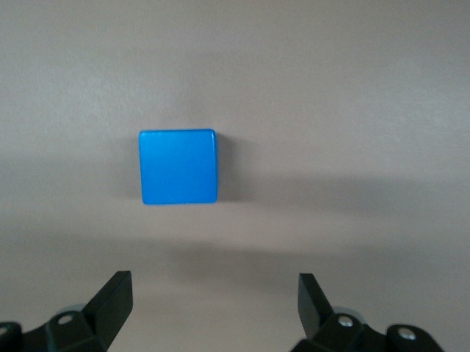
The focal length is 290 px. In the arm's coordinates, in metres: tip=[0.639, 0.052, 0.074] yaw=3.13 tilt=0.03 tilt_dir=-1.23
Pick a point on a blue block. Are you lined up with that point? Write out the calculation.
Blue block: at (178, 158)
Where the gripper would land: (224, 239)
Error right in the picture ≈ -0.026 m
Error up in the picture ≈ 0.070 m
Picture right, in the arm's axes = (cos(yaw), sin(yaw)) = (cos(3.13), sin(3.13)) = (-1.000, 0.012)
Picture up, in the arm's axes = (-sin(yaw), cos(yaw)) = (-0.012, -1.000)
Move = error right * picture right + error up * picture up = -0.026 * (-1.000, 0.012) + 0.070 * (-0.012, -1.000) = (0.025, -0.070) m
Goal = tip + move = (0.639, 0.052) + (0.025, -0.070) = (0.664, -0.018) m
Distance to move = sqrt(0.025^2 + (-0.070)^2) = 0.074 m
Lined up (within 0.02 m)? 0.074 >= 0.02, so no
